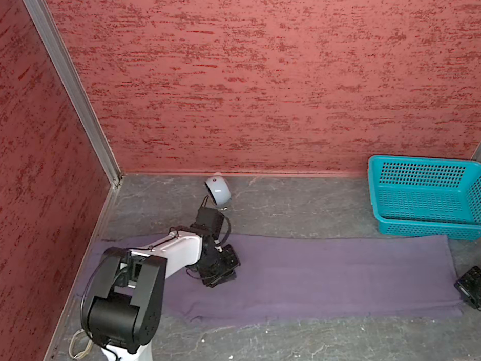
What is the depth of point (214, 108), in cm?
106.3
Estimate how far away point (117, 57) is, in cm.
95.0
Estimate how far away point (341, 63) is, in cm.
96.1
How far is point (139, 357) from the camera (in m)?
0.56
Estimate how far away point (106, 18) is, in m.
0.88
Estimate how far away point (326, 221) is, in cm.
112.7
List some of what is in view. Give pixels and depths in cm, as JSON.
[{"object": "teal plastic basket", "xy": [450, 199], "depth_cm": 117.9}, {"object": "white egg-shaped timer", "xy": [217, 186], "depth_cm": 109.5}]
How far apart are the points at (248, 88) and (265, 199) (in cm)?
34.4
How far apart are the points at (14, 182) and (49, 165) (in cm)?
13.5
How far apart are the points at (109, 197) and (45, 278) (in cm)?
39.0
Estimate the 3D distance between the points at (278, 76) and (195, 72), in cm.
21.8
